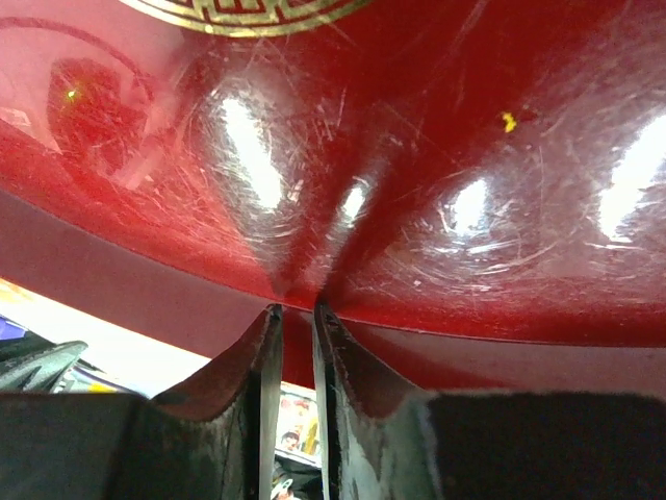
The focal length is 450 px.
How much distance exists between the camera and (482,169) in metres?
0.079

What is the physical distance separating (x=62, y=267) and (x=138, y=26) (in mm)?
99

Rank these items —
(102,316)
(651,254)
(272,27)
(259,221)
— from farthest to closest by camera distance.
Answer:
1. (102,316)
2. (259,221)
3. (651,254)
4. (272,27)

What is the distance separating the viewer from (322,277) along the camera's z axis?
12.8cm

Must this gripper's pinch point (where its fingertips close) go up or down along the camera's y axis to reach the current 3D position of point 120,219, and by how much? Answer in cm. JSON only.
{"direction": "up", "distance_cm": 2.9}

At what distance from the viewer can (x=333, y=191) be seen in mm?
94

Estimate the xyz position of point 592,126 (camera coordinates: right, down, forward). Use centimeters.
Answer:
(3.7, -1.8, 6.7)

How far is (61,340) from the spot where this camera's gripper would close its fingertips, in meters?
0.266

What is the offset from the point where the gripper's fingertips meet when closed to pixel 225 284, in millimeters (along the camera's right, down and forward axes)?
(-25, -8, 3)

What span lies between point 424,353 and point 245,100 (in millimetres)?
90

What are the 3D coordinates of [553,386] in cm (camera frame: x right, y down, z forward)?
(5.6, 3.5, 11.8)

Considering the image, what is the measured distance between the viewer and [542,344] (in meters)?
0.124

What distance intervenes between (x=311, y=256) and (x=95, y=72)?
0.065 meters

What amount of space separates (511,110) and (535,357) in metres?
0.079

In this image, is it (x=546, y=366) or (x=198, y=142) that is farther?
(x=546, y=366)

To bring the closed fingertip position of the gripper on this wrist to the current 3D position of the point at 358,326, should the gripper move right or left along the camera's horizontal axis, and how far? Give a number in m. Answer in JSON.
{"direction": "right", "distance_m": 0.020}

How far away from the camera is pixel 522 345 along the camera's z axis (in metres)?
0.126

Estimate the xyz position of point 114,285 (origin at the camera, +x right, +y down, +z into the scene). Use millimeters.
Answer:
(-73, 12, 145)

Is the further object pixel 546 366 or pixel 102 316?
pixel 102 316

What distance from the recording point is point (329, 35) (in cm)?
6.4

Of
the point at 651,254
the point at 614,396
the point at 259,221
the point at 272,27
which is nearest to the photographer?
the point at 614,396

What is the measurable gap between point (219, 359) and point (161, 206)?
4.8cm

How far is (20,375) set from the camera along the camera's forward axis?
309 mm

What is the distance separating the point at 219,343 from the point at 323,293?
0.041 metres

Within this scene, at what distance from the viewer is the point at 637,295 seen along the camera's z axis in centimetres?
9.7

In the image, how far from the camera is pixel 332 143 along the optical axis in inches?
3.24

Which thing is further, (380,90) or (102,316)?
(102,316)
